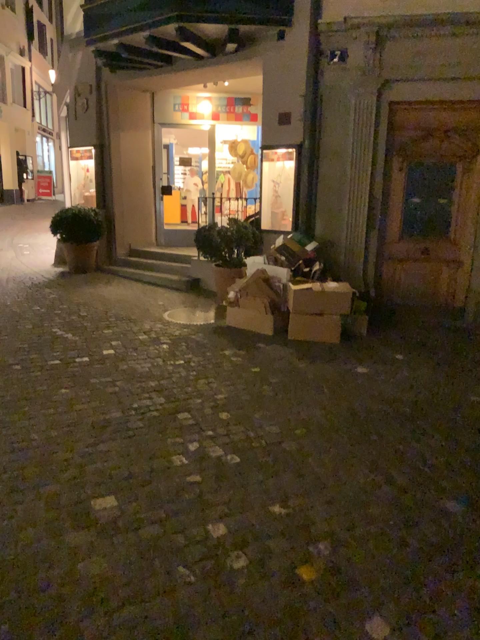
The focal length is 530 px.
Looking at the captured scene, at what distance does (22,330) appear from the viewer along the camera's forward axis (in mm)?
4945

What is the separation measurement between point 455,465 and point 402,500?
0.58 meters

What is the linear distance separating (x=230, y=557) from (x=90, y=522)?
63 centimetres

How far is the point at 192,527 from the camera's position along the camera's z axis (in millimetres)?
2262

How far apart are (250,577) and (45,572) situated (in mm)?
759

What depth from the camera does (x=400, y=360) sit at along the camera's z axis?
4.69 metres

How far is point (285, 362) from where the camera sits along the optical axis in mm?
4586

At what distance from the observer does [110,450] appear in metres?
2.90

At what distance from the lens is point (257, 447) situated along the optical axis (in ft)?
9.94

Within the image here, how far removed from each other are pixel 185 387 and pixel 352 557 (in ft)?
6.52

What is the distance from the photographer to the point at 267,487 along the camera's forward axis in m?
2.61

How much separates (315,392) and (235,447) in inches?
43.5

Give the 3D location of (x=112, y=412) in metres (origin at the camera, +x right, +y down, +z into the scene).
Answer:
(-0.81, 0.64, 3.38)

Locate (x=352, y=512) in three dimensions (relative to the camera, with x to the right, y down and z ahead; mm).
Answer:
(525, 923, 2447)

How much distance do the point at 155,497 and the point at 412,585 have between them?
46.0 inches

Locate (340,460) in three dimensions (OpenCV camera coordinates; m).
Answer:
(0.56, 0.82, 2.95)

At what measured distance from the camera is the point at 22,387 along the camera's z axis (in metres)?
3.69

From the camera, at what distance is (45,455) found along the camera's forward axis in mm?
2818
